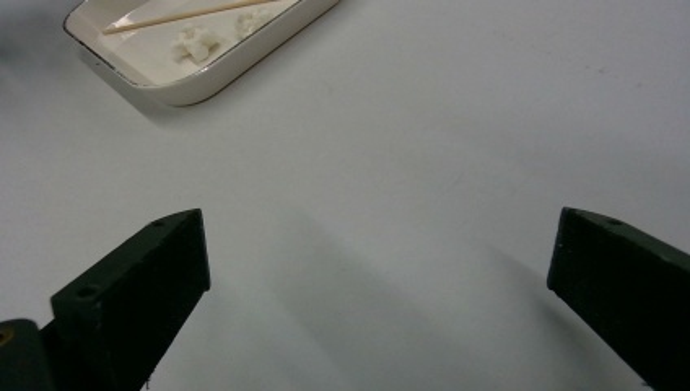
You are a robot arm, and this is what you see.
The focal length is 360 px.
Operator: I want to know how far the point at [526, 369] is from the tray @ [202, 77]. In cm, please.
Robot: 17.3cm
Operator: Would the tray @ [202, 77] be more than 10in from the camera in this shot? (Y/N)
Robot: N
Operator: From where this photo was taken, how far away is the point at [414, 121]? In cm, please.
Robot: 15.0cm
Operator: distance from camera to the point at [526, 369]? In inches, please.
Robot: 3.7in
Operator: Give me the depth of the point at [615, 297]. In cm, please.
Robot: 6.9cm
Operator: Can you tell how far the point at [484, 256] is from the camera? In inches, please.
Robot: 4.4in
